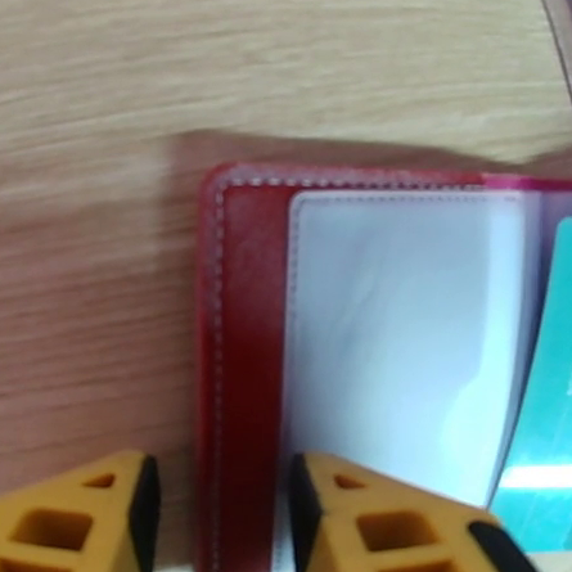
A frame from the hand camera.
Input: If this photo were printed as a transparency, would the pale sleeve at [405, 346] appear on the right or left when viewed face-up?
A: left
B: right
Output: B
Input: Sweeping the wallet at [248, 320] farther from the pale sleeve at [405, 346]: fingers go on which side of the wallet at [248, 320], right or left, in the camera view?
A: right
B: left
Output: A
